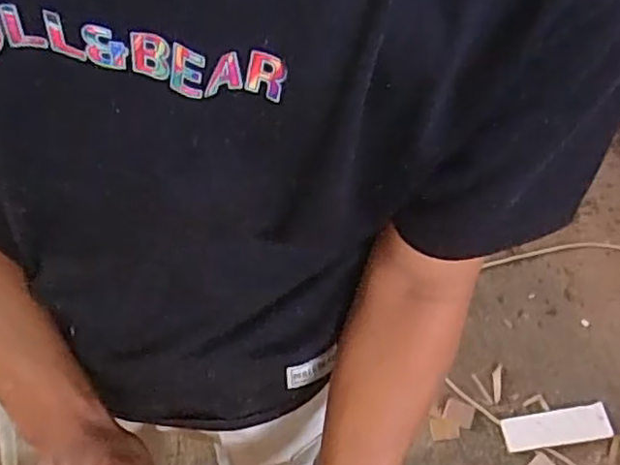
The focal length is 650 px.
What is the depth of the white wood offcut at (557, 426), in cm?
140.3
